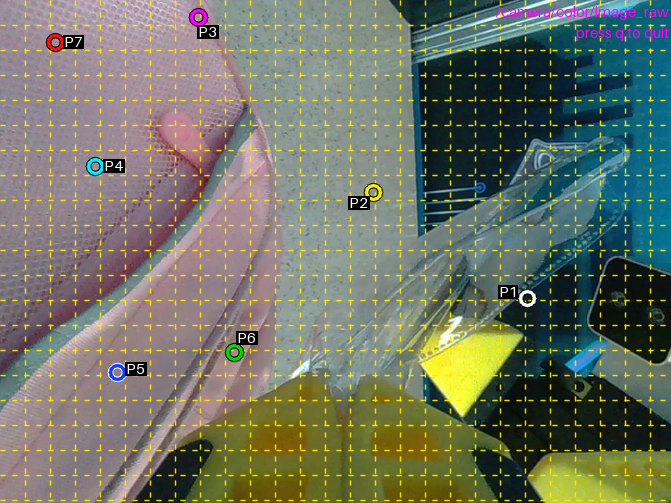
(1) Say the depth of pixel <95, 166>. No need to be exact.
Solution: Pixel <95, 166> lies at roughly 13 cm from the camera.
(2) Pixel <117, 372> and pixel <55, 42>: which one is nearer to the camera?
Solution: Between pixel <117, 372> and pixel <55, 42>, the one that comes first in depth is pixel <55, 42>.
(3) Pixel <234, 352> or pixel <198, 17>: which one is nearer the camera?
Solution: Depth-wise, of pixel <234, 352> and pixel <198, 17>, the nearer is pixel <198, 17>.
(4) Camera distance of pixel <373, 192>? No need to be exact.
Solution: Pixel <373, 192> lies at roughly 53 cm from the camera.
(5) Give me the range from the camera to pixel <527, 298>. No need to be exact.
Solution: The depth of pixel <527, 298> is 64 cm.
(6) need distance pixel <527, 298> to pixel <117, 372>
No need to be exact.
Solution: distance from pixel <527, 298> to pixel <117, 372> is roughly 63 cm
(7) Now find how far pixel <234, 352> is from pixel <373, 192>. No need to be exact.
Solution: The 3D distance between pixel <373, 192> and pixel <234, 352> comes to 36 cm.
